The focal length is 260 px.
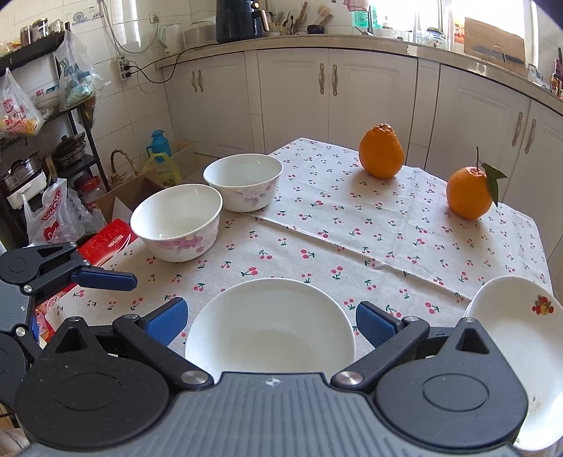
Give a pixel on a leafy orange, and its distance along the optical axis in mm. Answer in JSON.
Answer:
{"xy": [470, 193], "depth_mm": 300}

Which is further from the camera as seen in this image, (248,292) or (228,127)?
(228,127)

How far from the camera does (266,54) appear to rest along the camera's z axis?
1.006 meters

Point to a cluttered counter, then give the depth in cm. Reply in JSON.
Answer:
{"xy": [316, 40], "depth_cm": 82.1}

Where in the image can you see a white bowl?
(269,327)

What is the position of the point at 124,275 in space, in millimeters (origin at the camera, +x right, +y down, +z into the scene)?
(-128, 29, 198)

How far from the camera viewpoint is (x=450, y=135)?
0.777m

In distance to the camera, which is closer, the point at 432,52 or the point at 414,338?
the point at 414,338

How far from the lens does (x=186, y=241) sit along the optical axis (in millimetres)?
254

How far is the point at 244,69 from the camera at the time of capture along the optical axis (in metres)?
1.124

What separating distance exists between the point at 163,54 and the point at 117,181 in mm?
1021

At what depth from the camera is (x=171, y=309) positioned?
0.376ft

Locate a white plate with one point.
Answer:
(517,351)

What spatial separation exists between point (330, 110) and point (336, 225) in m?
0.909

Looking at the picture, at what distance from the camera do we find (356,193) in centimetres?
38.9

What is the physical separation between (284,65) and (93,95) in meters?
0.901

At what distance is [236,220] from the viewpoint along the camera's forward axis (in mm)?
344

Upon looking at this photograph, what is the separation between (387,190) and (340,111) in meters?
0.787

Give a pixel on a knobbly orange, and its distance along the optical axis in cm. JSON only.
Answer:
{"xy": [381, 150], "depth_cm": 38.4}

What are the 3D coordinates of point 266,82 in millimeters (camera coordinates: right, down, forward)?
(-33, -778, 1113)

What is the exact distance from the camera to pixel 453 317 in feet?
0.701

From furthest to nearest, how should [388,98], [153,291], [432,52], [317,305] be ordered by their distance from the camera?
[388,98] → [432,52] → [153,291] → [317,305]

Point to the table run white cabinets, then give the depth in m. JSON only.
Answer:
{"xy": [295, 98], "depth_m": 1.089}
